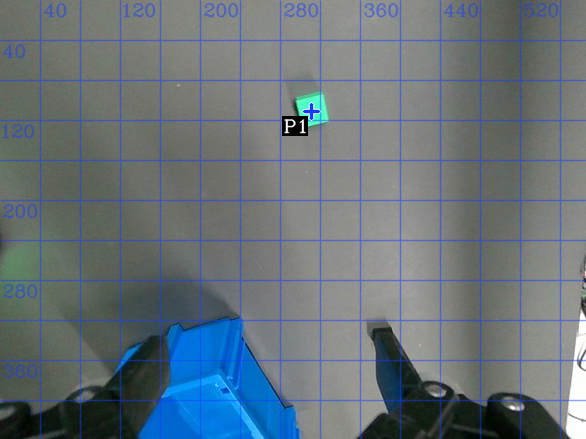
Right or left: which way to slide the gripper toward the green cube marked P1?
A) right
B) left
A)
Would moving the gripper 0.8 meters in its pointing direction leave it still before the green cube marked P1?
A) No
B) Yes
A)
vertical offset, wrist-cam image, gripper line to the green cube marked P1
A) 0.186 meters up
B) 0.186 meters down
A)
